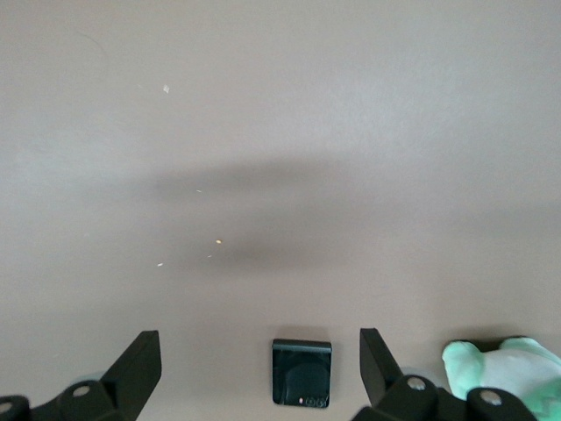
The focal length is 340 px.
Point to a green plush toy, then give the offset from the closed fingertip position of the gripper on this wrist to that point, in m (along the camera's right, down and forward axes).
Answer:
[500,367], offset (0.224, 0.092, 0.163)

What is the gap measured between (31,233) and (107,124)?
0.572 ft

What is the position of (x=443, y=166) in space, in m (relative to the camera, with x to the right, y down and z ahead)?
(0.170, -0.048, 0.355)

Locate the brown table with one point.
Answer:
(280,132)

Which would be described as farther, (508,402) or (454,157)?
(454,157)

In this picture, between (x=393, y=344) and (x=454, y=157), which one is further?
(x=393, y=344)

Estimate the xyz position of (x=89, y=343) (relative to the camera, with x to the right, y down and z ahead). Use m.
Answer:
(-0.254, 0.174, 0.444)

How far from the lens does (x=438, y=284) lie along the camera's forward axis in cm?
38.0

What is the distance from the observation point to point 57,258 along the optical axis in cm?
42.4

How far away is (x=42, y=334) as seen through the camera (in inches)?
17.65

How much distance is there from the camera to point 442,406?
98 mm

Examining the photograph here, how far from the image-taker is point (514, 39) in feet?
1.068

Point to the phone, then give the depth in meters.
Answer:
(302, 374), 0.410 meters

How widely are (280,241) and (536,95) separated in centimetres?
30.1

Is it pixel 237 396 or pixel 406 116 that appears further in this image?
pixel 237 396

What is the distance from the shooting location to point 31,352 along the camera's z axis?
456 millimetres

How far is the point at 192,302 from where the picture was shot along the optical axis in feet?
1.366

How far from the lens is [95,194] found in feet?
1.318

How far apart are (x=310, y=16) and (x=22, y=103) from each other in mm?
341

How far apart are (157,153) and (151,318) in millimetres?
207
